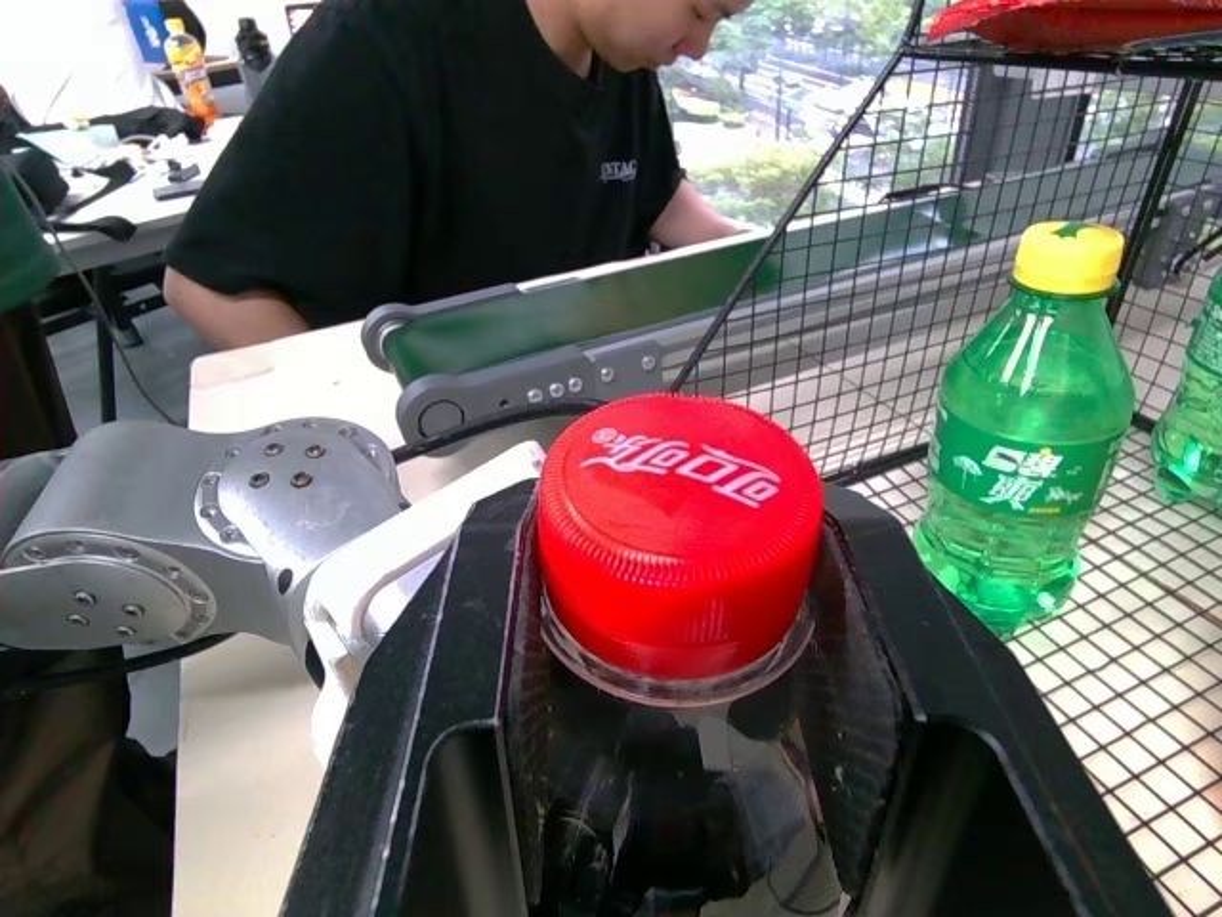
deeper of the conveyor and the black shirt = The black shirt.
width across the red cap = 1 inch.
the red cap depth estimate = 3 inches.
